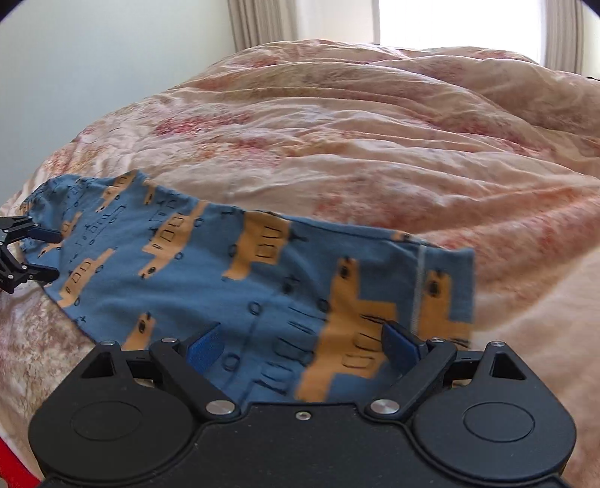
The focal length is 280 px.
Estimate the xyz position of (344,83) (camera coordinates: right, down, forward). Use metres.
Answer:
(0.084, -0.355, 0.485)

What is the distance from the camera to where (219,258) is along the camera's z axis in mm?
211

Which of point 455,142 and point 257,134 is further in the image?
point 257,134

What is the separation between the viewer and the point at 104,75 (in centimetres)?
119.2

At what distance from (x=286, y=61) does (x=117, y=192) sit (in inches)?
33.68

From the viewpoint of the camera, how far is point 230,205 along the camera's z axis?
0.245 m

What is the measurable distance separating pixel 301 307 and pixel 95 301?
0.577 feet

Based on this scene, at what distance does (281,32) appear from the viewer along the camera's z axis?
192.0 centimetres

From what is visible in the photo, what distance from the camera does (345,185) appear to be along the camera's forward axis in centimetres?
23.5

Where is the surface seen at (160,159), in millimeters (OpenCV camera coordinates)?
(-231, -160, 392)

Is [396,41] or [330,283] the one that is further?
[396,41]

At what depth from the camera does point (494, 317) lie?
0.464 ft

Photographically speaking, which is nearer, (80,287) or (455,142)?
(80,287)

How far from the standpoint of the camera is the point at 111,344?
74 millimetres

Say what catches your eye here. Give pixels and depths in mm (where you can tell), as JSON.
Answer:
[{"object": "pale wall", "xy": [93, 56]}, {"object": "pants", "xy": [244, 270], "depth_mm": 198}]

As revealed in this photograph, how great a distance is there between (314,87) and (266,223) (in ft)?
1.477

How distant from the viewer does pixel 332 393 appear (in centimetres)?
13.4

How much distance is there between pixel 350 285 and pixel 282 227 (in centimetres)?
7.4
